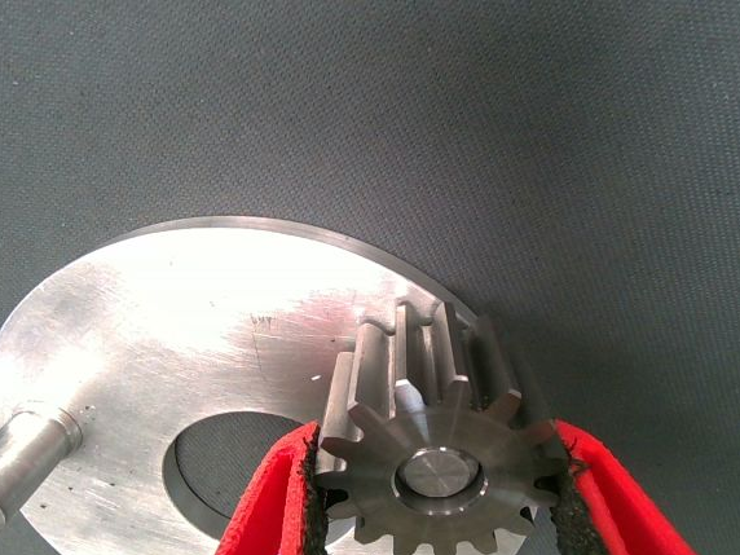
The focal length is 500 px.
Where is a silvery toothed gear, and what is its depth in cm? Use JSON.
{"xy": [435, 466], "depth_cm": 8.2}
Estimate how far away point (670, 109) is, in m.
0.08
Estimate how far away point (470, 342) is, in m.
0.09
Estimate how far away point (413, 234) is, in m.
0.09
